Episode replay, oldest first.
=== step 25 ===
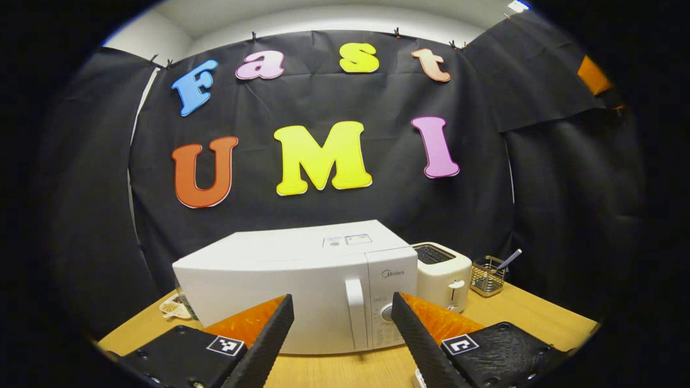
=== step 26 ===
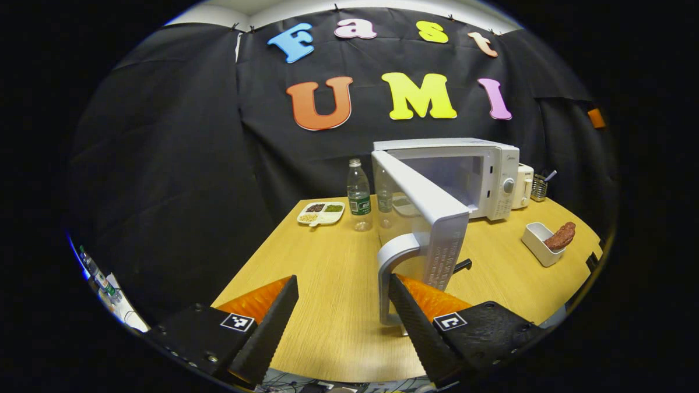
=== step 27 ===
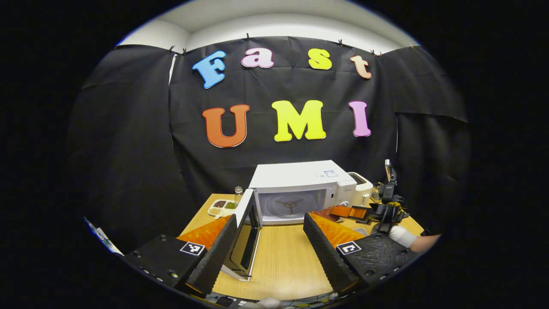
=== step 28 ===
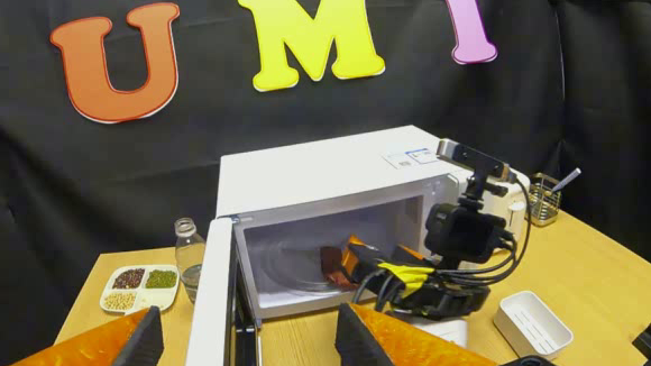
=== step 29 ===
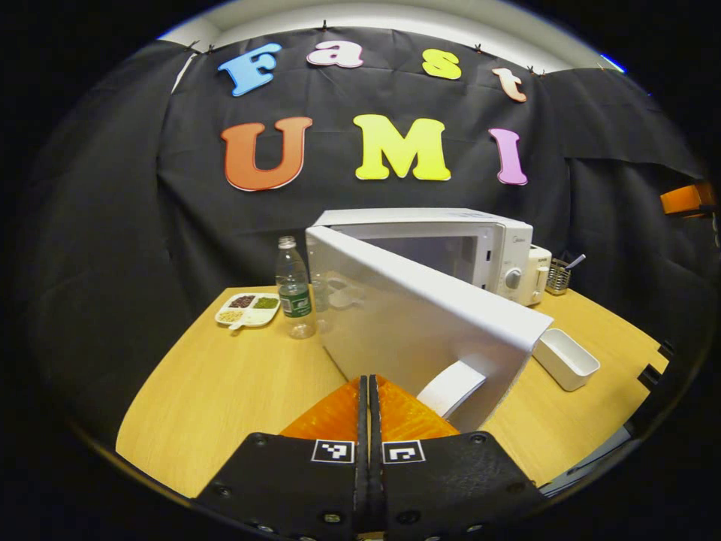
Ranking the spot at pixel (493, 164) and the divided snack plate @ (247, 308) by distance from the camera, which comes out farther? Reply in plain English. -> In terms of distance to the camera, between the spot at pixel (493, 164) and the divided snack plate @ (247, 308) the larger belongs to the spot at pixel (493, 164).
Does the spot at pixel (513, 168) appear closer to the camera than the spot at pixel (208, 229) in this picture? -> No
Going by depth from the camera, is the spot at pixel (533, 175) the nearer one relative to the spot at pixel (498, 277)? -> No
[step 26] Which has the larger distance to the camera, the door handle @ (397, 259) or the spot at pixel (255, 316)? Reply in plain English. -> Between the door handle @ (397, 259) and the spot at pixel (255, 316), the more distant from the lens is the door handle @ (397, 259).
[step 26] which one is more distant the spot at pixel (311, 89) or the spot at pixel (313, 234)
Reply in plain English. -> Of the spot at pixel (311, 89) and the spot at pixel (313, 234), the one with the larger depth is the spot at pixel (311, 89).
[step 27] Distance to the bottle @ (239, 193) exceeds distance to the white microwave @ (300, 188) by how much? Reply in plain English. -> The difference in camera distance, the bottle @ (239, 193) minus the white microwave @ (300, 188), is 7.4 centimetres.
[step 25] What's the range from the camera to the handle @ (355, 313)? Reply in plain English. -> Seen from the camera, the handle @ (355, 313) lies at a depth of 23.1 centimetres.
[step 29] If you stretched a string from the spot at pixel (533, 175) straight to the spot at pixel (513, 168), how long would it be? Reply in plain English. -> The distance of the spot at pixel (533, 175) from the spot at pixel (513, 168) is about 11.3 centimetres.
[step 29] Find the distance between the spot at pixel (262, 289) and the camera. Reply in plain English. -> The spot at pixel (262, 289) is at a depth of 65.9 centimetres.
